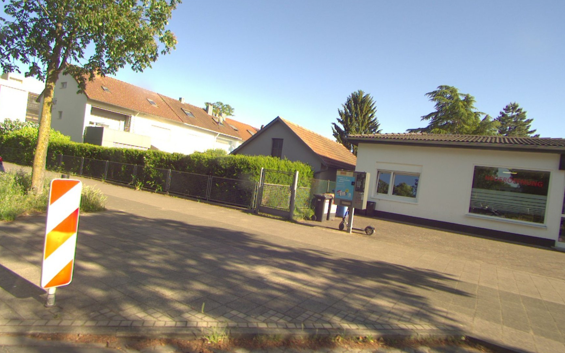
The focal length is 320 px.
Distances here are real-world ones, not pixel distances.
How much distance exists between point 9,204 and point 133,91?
30.7m

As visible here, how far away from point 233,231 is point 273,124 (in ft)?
33.6

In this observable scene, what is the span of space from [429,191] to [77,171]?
18581 millimetres

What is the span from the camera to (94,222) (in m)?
7.19

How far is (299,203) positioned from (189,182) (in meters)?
4.87

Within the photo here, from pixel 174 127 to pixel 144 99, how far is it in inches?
158

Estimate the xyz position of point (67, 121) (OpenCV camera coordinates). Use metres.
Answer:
(-19.48, -4.75, 29.46)

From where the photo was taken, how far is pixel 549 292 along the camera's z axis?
5635 millimetres

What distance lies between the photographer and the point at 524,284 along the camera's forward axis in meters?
6.01

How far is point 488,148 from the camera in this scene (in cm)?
1172

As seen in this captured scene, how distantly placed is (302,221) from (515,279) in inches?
243

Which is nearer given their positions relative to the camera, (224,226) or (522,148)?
(224,226)

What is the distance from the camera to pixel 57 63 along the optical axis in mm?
8448

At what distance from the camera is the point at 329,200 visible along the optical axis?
1125cm

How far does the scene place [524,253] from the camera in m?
9.38

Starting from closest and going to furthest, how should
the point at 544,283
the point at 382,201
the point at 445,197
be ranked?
the point at 544,283
the point at 445,197
the point at 382,201

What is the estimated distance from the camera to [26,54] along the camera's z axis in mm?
9429

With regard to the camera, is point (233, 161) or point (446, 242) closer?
point (446, 242)

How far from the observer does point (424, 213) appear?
13.0m

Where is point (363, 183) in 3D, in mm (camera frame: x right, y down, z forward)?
(2335, 194, 9213)

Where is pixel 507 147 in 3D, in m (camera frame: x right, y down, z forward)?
(7.99, -0.97, 11.39)

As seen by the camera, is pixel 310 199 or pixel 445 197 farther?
pixel 310 199

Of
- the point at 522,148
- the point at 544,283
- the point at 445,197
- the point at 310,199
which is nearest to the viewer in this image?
the point at 544,283
